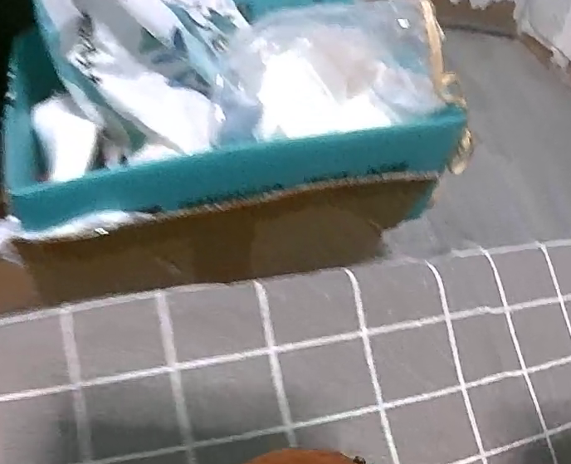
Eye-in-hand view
What's the depth of the point at (234, 212) in this frame, in cm? Just the number.
37.2
How much distance lies between the point at (24, 305) and the point at (234, 212), point to point, in cm? Just the number.
34.8
The point at (403, 114) and the point at (521, 197): which of them is farther from the lens?
point at (521, 197)
Kindly provide the distance between the point at (187, 28) and the point at (521, 197). Report lengths in cm. Just the number.
79.0
Roughly how far is the point at (237, 186) from the point at (466, 271) in the actual scene, in cm? Just the number.
17.7
What is the depth separation between the point at (187, 28) and the point at (24, 305), the farther of the two, in cm? Just the number.
18.4
For this image, determine the depth of the point at (237, 186). Report lengths in cm. Just the number.
35.8
